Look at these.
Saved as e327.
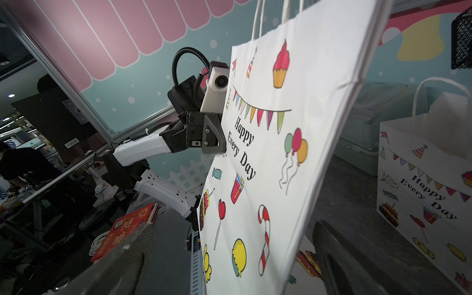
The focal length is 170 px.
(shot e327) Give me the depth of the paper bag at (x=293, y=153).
About 88 millimetres.
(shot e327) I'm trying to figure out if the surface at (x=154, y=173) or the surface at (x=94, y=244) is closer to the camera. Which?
The surface at (x=154, y=173).
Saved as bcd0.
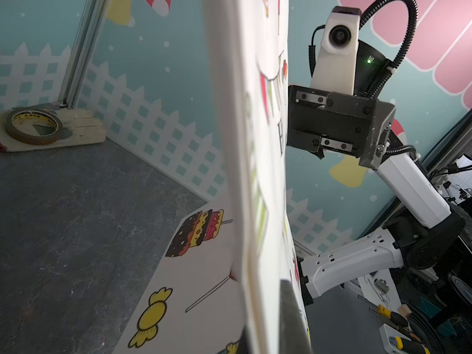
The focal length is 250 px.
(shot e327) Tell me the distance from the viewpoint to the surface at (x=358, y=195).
About 513 millimetres.
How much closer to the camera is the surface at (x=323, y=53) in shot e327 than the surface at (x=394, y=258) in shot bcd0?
390 millimetres.
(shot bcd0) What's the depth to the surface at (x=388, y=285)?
About 936 millimetres.
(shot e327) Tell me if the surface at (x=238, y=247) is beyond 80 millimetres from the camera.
Yes.
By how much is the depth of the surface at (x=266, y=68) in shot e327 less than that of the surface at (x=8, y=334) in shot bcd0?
261 millimetres.
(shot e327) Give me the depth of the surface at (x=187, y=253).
About 608 millimetres.
